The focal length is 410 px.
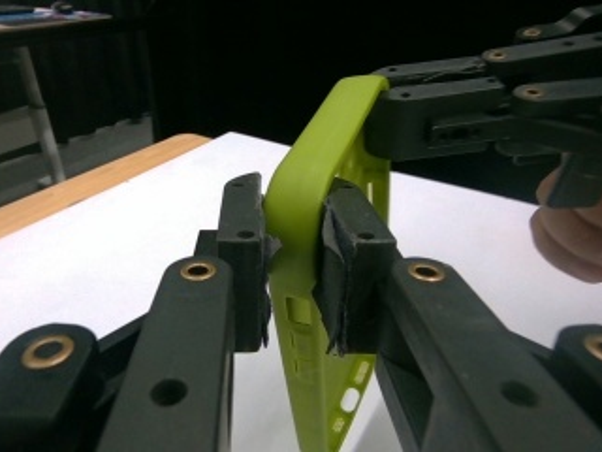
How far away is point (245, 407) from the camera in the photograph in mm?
234

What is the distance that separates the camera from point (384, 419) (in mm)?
234

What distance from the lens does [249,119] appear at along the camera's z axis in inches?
57.68

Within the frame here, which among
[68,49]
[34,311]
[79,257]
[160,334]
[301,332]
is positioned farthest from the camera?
[68,49]

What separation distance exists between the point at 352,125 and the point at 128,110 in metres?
2.622

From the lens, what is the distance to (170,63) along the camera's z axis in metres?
1.378

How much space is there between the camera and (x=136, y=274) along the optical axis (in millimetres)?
326

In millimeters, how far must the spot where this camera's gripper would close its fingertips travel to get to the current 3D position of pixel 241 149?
462

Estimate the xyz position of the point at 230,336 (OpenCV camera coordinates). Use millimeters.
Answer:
(-11, 18, 64)

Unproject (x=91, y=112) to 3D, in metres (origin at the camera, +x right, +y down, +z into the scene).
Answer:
(-1.187, -0.645, 2.198)

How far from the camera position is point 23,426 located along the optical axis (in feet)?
0.144

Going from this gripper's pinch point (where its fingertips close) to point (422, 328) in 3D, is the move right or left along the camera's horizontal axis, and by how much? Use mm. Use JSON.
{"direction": "right", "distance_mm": 20}

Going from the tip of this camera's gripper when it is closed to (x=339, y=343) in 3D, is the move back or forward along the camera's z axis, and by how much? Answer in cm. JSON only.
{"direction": "back", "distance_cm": 2.1}

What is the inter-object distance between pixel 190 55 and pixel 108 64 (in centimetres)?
111.6

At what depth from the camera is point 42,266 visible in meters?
0.326

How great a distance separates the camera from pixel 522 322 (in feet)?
1.013

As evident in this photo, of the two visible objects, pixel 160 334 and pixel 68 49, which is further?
pixel 68 49

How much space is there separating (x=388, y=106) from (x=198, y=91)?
57.32 inches

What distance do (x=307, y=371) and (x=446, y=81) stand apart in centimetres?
11.0

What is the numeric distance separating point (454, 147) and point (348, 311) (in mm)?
81

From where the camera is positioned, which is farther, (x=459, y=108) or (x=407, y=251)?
(x=407, y=251)

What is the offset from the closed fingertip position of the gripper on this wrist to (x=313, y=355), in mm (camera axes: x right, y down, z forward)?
(4, 34, 4)

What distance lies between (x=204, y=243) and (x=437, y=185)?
430mm

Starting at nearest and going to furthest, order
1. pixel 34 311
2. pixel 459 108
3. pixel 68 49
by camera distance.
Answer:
pixel 459 108 < pixel 34 311 < pixel 68 49

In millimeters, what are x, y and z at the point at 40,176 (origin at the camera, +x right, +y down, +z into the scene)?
(-1279, -245, 1880)

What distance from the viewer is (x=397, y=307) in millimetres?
74

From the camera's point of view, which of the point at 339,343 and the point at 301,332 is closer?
the point at 339,343
